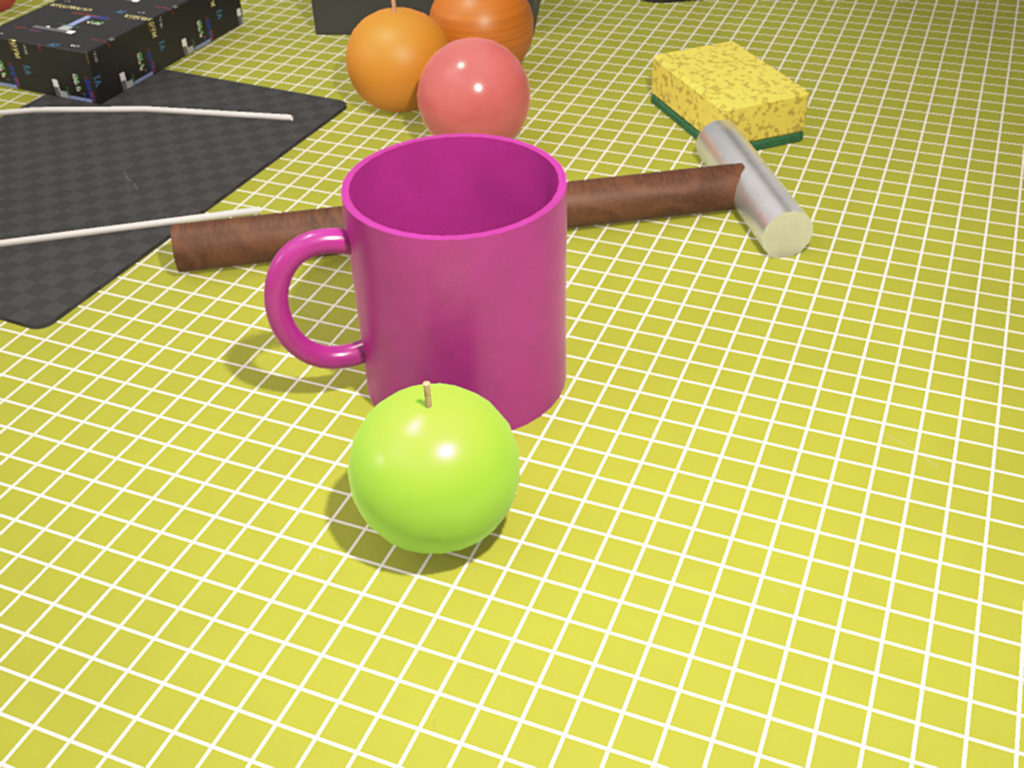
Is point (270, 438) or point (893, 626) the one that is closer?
point (893, 626)

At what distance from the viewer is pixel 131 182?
646 mm

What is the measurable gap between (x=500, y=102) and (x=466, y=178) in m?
0.161

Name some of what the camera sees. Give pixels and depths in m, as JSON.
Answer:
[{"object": "sponge", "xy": [729, 94], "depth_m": 0.648}]

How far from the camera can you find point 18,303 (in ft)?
1.794

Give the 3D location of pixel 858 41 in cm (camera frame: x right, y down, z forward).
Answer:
(24.8, -24.5, 79.2)

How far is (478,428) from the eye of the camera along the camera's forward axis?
1.255 feet

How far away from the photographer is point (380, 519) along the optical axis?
0.383 m

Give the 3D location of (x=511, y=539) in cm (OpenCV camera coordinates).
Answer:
(0.0, 5.8, 41.3)

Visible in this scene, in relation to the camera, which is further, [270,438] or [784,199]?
[784,199]

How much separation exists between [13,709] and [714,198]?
40.7 centimetres

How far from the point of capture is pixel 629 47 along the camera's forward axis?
79.6 cm

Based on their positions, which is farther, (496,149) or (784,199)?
(784,199)

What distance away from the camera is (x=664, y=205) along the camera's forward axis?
1.915ft

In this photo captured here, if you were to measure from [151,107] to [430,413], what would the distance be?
0.440 meters

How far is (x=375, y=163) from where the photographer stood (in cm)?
45.8

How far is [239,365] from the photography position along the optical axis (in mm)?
505

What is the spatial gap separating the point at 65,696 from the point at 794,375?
31.6 centimetres
